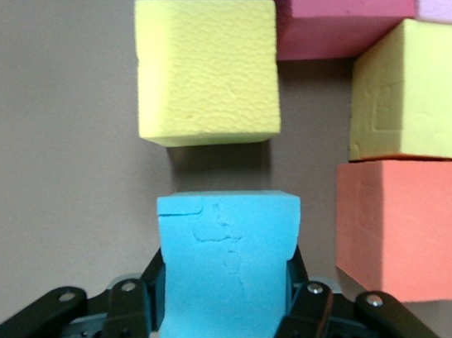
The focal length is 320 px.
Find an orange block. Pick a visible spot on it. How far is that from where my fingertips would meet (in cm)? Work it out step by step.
Where the fingertips would meet: pixel (229, 269), depth ≈ 16.4 cm
Orange block: pixel (421, 227), depth ≈ 14.3 cm
Forward = object depth − fingertip depth = 14.3 − 16.4 = -2.1 cm
Right of the fingertips ≈ 8.7 cm
Down from the fingertips ≈ -2.6 cm
Total distance = √(forward² + right² + down²) = √((-2.1)² + 8.7² + (-2.6)²) = 9.3 cm
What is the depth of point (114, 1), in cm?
19.6
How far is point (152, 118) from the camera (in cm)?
13.2
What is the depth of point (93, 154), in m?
0.189
